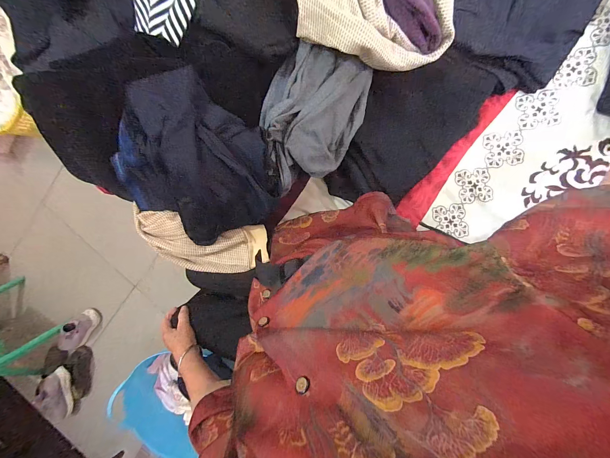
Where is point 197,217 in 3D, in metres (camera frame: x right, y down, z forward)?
(-0.199, -0.022, 0.491)

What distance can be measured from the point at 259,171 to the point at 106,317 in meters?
1.274

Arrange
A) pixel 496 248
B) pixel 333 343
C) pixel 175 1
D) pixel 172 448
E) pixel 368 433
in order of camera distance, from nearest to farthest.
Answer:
1. pixel 368 433
2. pixel 333 343
3. pixel 496 248
4. pixel 175 1
5. pixel 172 448

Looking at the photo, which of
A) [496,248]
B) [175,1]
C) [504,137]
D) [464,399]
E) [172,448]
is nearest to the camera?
[464,399]

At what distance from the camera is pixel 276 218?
572 millimetres

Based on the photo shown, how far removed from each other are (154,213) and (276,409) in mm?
440

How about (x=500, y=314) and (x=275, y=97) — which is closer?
(x=500, y=314)

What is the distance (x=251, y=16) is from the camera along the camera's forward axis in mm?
436

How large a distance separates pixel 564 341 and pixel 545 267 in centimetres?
9.3

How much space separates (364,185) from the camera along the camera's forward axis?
0.529 m

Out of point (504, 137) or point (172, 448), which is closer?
point (504, 137)

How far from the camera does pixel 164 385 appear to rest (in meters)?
0.935

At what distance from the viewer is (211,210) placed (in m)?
0.484

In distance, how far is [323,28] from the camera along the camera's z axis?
1.299 feet

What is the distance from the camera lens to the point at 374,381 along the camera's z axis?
16.2 cm

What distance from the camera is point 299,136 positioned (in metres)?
0.444

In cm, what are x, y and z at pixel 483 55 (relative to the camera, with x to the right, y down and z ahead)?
(30.7, -29.8, 45.7)

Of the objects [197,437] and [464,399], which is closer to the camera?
[464,399]

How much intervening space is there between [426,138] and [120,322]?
1.476 metres

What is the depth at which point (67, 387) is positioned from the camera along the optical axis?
1.252m

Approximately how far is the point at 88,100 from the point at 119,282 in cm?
98.4

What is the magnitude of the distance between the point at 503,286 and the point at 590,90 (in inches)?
21.40

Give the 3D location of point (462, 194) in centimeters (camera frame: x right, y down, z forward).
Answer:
(31.8, -7.0, 53.5)
